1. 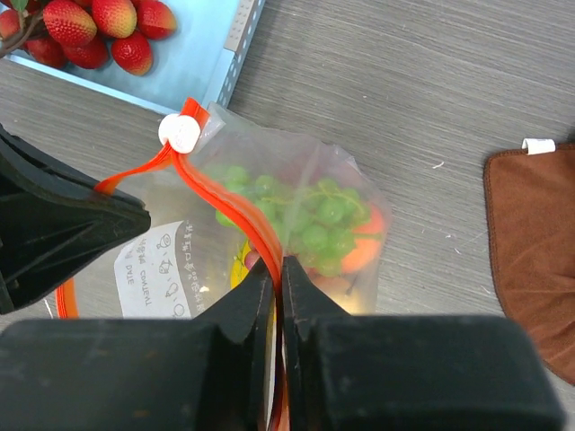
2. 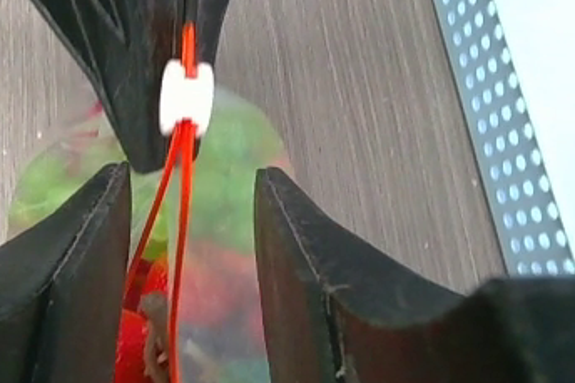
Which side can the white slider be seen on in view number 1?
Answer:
Left.
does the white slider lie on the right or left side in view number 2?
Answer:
Left.
